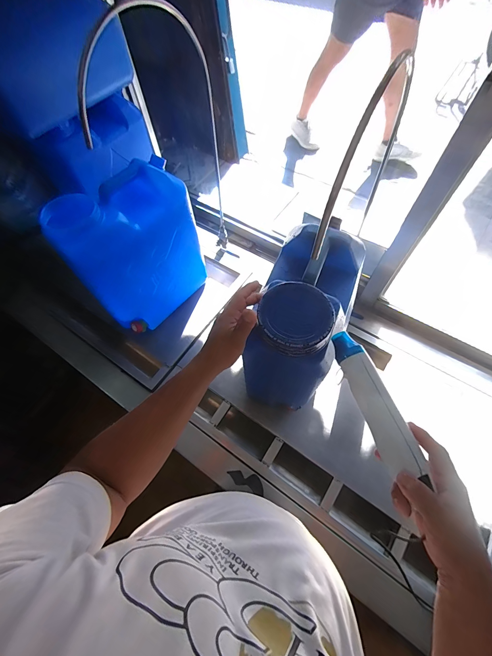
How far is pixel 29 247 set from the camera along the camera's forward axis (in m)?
1.24

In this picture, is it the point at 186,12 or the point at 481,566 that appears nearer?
the point at 481,566

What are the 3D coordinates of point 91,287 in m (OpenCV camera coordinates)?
(-0.393, -0.103, 0.726)

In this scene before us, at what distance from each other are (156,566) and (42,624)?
84 mm

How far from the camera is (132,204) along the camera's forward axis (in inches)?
25.75

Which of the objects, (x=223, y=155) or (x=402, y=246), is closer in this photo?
(x=402, y=246)

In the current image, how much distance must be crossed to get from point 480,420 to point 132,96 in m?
1.64

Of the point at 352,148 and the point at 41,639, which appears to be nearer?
the point at 41,639

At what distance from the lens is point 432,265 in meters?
1.63

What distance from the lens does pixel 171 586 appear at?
0.742ft

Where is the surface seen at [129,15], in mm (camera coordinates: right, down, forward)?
(-443, -1189, 1082)

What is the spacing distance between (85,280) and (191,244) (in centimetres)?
29.9

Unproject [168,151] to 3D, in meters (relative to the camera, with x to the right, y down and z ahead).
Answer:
(-0.428, -0.970, 1.563)

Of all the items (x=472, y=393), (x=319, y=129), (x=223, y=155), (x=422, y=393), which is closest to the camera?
(x=472, y=393)

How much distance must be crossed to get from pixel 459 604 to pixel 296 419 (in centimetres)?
53.9

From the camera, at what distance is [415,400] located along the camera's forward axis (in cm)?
112.8

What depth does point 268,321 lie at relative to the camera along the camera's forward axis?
1.462ft

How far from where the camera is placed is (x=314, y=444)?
78.8 cm

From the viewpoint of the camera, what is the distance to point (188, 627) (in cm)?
20.6

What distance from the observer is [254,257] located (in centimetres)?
114.3

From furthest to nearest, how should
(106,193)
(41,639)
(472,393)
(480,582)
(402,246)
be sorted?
1. (472,393)
2. (402,246)
3. (106,193)
4. (480,582)
5. (41,639)

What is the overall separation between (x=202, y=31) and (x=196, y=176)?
498 millimetres

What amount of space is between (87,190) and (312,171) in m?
1.87
